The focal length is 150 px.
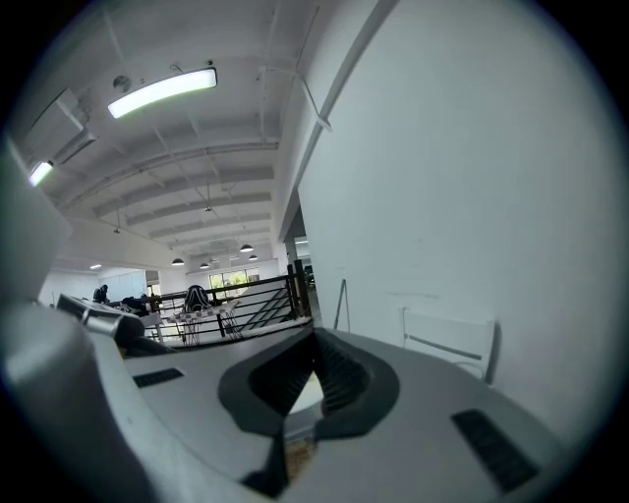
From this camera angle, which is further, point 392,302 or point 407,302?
point 392,302

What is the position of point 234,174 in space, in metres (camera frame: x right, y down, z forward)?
(-1.958, -1.898, 3.064)

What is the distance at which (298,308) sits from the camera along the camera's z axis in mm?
2895

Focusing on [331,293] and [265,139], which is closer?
[331,293]

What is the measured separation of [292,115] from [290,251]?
359.5 centimetres

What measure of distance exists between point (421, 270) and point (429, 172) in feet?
1.088

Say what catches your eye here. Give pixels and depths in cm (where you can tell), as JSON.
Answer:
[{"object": "white wall", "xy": [472, 197]}, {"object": "black railing", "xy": [247, 300], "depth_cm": 248.7}]

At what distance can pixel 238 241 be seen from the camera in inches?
211.37

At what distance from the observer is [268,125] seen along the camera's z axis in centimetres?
194.0

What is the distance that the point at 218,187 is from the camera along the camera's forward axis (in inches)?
132.75

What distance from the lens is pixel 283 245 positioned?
4.783 meters

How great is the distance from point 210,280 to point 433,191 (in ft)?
21.488

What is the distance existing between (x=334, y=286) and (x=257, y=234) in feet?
16.855

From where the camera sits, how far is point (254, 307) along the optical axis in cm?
261.3

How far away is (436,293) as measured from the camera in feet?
1.335

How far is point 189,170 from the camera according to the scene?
2432mm

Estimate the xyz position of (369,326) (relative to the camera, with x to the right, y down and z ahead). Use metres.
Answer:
(0.305, 0.424, 0.785)

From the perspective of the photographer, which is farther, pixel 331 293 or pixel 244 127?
pixel 244 127
